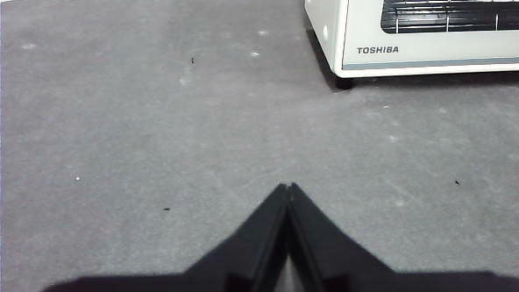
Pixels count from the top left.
gripper to the Toshiba toaster oven: go left or go right?
A) right
B) left
A

How far does the arm still need to advance before the fingertips are even with the Toshiba toaster oven?
A) 5.5 in
B) 11.2 in
B

